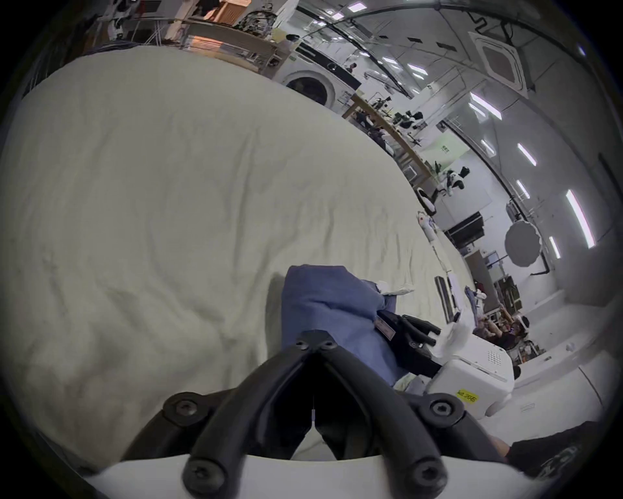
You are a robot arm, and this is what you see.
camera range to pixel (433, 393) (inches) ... 5.5
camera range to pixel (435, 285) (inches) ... 19.5
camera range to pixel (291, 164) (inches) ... 12.5
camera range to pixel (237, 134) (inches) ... 10.5
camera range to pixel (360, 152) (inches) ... 26.5
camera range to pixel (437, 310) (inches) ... 17.2
